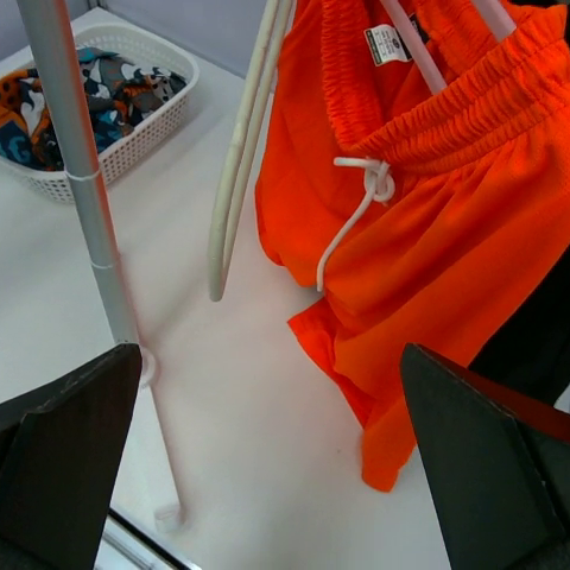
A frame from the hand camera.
Query: After a horizontal flip (left swapped with right), which half of the image would the part of the orange shorts at (489, 154) be in, right or left?
Result: left
Query: If the camera had to face the waistband at (513, 82) squarely, which way would it rotate, left or right?
Result: right
Query: Suppose I mirror this picture across its vertical axis. Would the waistband at (513, 82) then appear on the right or left?
Result: left
